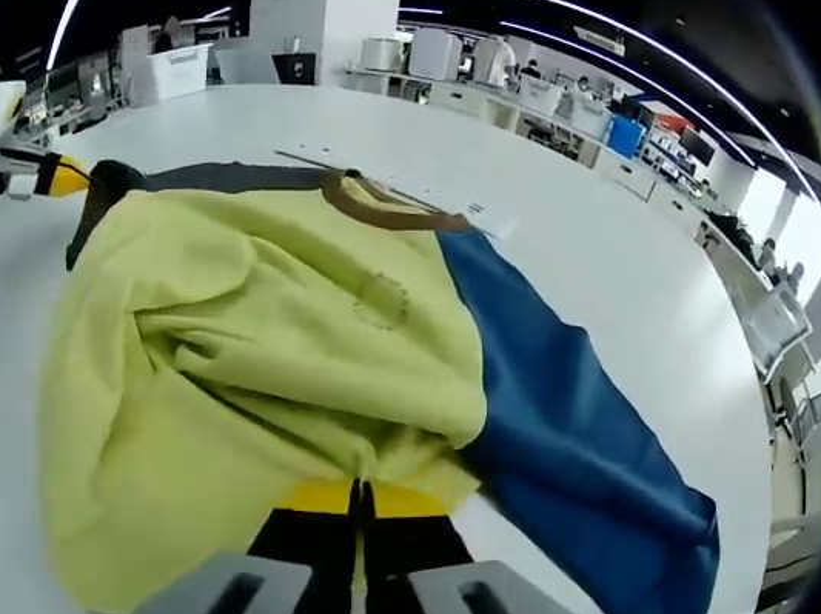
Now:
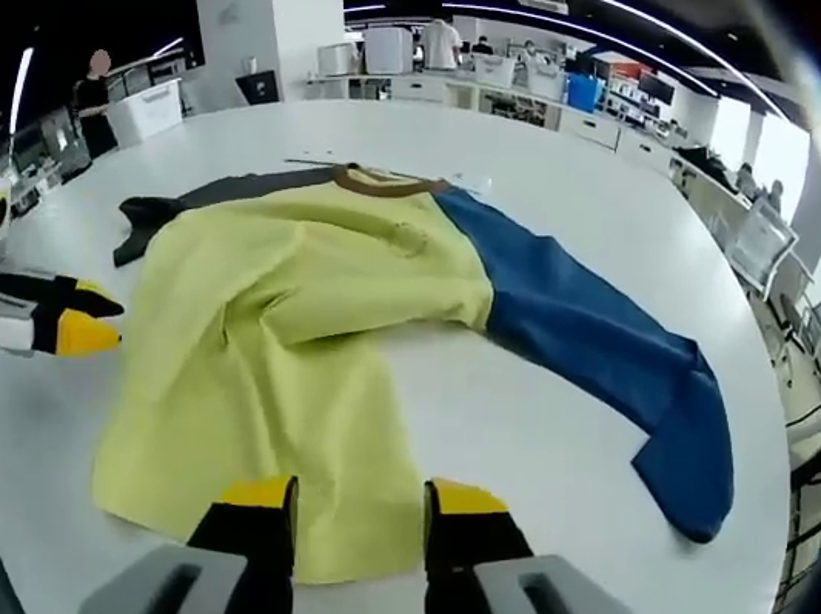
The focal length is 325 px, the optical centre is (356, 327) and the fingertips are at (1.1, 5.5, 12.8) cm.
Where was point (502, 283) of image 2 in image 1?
[500, 402]
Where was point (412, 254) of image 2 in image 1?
[384, 325]
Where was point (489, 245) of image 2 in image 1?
[495, 331]
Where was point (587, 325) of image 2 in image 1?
[594, 481]
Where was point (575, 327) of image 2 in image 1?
[578, 482]
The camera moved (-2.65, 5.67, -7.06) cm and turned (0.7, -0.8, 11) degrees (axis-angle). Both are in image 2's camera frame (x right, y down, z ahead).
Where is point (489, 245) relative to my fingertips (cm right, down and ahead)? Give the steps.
Match in image 1: (495, 331)
Lens distortion: too large to triangulate
Estimated depth: about 25.1 cm
Right of the camera: about 11.1 cm
Down from the camera: about -6.9 cm
From the fingertips = (right, down, depth) - fingertips = (11.1, -6.9, 25.1) - (1.1, 5.5, 12.8) = (10.0, -12.4, 12.3) cm
Between the fingers? no
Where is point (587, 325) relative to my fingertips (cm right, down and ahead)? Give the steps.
Match in image 1: (594, 481)
Lens distortion: too large to triangulate
Estimated depth: about 17.9 cm
Right of the camera: about 15.6 cm
Down from the camera: about -0.2 cm
From the fingertips = (right, down, depth) - fingertips = (15.6, -0.2, 17.9) - (1.1, 5.5, 12.8) = (14.5, -5.7, 5.1) cm
Between the fingers? no
